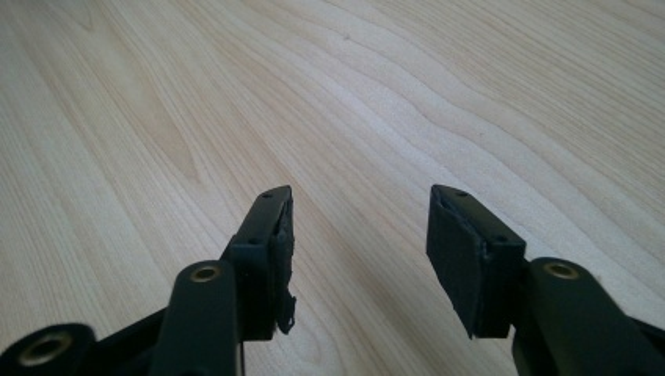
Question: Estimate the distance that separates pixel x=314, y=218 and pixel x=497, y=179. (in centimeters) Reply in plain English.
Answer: I'd say 8.5 centimetres.

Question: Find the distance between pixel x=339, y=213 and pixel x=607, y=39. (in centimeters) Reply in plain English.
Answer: I get 16.0 centimetres.

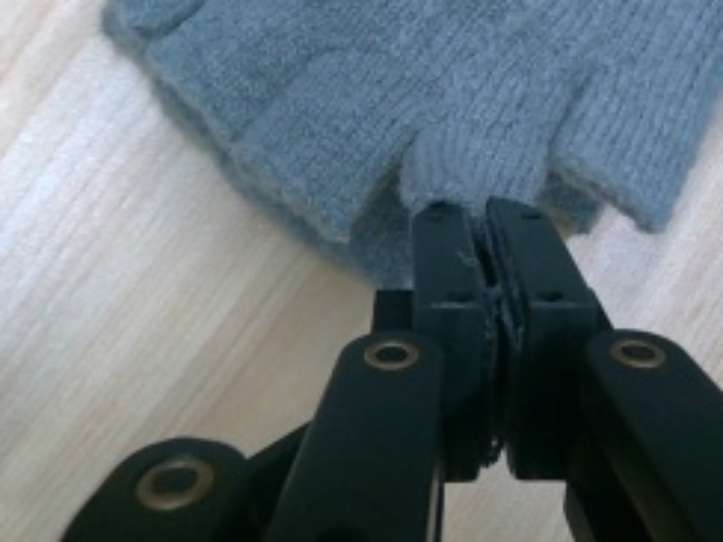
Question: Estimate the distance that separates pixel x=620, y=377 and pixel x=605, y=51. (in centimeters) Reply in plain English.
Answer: I'd say 8.0 centimetres.

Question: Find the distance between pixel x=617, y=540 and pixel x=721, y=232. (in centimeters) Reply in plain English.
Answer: I get 11.3 centimetres.

